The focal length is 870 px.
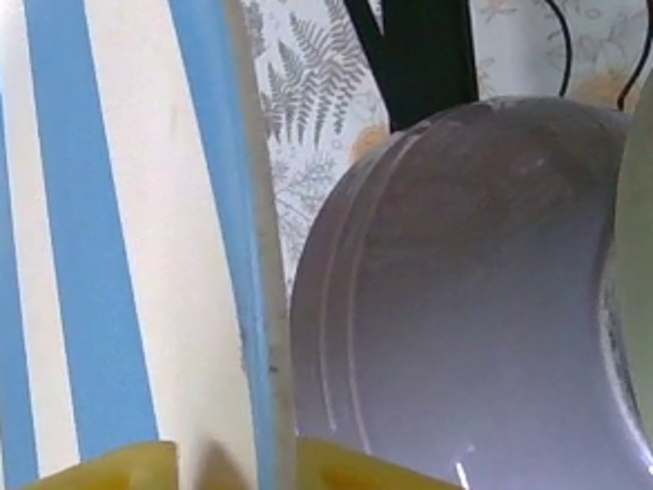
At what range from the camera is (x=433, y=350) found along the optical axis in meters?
0.20

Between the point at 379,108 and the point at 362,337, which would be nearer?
the point at 362,337

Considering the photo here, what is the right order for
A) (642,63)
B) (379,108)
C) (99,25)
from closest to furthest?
(99,25) → (642,63) → (379,108)

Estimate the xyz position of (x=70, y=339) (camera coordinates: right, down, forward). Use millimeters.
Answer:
(-44, 16, 147)

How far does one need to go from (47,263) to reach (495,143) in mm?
121

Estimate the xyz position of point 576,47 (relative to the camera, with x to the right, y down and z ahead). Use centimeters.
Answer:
(10.4, -8.3, 37.3)

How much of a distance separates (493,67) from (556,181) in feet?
0.67

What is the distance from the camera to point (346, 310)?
0.22 meters

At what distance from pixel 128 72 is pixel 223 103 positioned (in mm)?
38

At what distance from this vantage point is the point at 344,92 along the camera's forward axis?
1.662 ft

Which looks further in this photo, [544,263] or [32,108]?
[544,263]

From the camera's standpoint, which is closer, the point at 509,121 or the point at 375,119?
the point at 509,121

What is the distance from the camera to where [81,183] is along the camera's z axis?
135 millimetres

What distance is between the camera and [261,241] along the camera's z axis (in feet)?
0.24

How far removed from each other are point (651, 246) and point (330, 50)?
0.39m

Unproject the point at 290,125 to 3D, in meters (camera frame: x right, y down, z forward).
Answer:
(-0.023, -0.076, 0.553)

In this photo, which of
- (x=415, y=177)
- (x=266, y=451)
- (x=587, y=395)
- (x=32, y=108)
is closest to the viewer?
(x=266, y=451)

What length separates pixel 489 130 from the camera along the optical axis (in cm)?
23.2

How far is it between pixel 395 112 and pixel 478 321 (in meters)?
0.16

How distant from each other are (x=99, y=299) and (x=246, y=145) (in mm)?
66

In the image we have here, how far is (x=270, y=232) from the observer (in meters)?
0.07

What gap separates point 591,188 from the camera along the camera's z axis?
218 millimetres

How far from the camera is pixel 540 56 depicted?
38.9 cm
